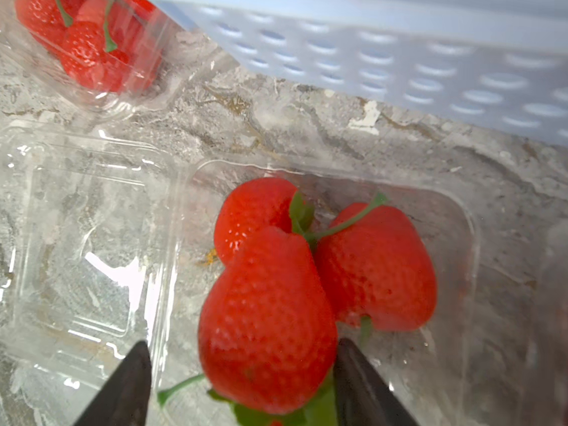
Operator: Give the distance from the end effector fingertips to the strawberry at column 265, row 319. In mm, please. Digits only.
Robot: 16
